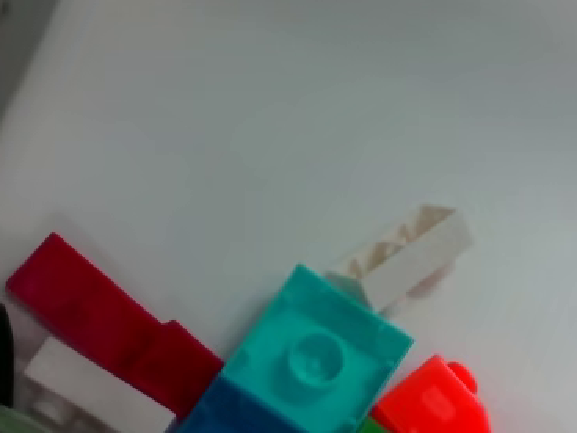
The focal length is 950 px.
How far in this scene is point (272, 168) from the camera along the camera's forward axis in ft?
0.774

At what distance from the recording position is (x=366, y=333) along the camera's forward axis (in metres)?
0.215

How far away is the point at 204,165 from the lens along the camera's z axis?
23.4cm

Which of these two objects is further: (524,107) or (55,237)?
(524,107)

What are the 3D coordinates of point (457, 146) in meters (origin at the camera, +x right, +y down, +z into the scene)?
(0.043, -0.018, 0.245)

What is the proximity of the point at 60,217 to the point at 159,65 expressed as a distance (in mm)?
48

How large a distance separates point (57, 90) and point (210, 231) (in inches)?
2.06

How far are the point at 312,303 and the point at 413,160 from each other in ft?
0.163

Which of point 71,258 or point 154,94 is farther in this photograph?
point 154,94

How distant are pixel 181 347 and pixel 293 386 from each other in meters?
0.026

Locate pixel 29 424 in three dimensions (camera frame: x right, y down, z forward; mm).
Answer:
(-44, 35, 161)

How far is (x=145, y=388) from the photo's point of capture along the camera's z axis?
0.203 m

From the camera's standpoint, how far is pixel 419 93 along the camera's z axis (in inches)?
9.85

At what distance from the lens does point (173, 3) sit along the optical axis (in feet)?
0.826

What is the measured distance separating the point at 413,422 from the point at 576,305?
57 mm

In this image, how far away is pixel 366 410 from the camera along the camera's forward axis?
207 millimetres

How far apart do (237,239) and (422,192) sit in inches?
1.91

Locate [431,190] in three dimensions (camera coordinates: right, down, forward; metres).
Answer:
(0.036, -0.006, 0.239)

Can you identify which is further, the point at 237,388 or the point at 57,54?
the point at 57,54

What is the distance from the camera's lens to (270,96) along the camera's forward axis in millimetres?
244

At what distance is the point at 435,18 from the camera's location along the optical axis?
261 mm
